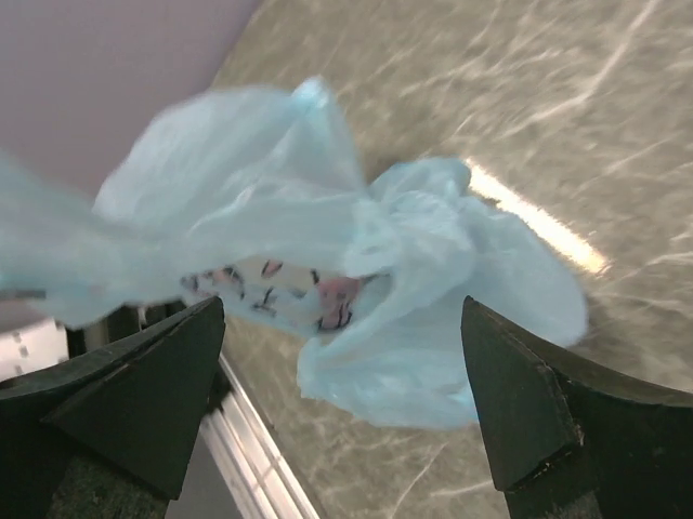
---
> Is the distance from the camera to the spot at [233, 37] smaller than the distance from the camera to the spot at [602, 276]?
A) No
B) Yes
A) No
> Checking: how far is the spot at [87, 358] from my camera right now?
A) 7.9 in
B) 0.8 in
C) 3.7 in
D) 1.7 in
C) 3.7 in
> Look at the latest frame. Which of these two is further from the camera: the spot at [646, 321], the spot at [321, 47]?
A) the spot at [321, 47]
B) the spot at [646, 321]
A) the spot at [321, 47]
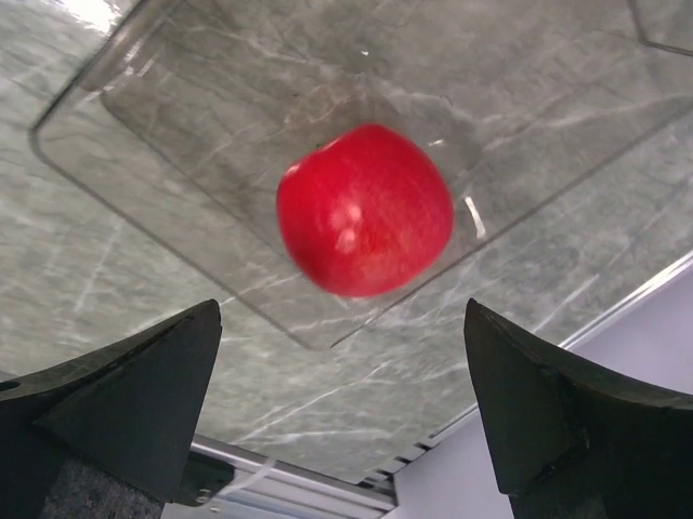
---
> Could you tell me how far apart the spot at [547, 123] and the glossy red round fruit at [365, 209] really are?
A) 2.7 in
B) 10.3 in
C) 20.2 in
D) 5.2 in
D) 5.2 in
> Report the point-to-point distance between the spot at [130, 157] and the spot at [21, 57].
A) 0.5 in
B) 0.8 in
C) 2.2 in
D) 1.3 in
C) 2.2 in
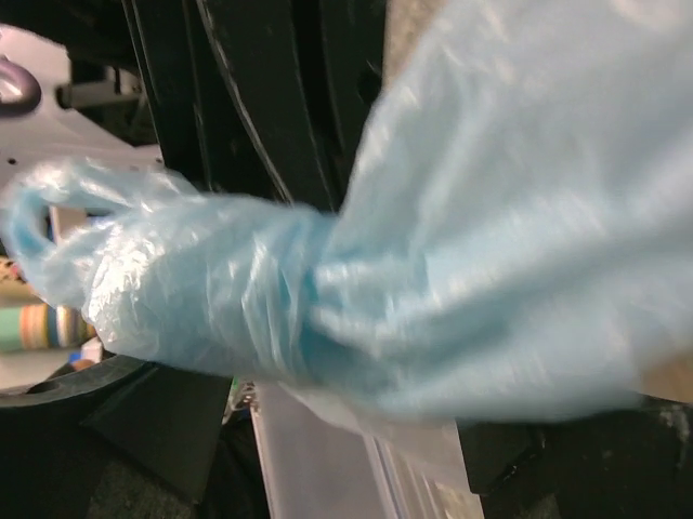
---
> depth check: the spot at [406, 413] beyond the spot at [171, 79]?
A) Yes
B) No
B) No
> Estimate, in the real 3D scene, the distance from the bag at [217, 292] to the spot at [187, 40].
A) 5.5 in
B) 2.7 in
B) 2.7 in
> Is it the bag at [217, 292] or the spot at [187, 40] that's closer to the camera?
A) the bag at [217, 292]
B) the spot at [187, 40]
A) the bag at [217, 292]
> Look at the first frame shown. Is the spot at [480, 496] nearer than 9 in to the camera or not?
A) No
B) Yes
A) No
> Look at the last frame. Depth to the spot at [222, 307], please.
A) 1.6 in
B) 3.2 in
B) 3.2 in
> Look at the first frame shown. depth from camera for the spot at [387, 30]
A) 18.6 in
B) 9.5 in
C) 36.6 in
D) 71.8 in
A) 18.6 in
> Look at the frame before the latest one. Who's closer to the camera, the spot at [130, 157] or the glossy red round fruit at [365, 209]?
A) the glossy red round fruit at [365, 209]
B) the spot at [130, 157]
A) the glossy red round fruit at [365, 209]
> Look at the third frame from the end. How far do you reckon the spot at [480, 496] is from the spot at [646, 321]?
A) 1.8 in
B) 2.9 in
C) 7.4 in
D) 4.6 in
C) 7.4 in
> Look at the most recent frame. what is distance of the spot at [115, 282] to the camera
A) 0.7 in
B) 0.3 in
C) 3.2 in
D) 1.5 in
C) 3.2 in
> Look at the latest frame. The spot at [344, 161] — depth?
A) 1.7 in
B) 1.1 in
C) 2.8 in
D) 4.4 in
D) 4.4 in
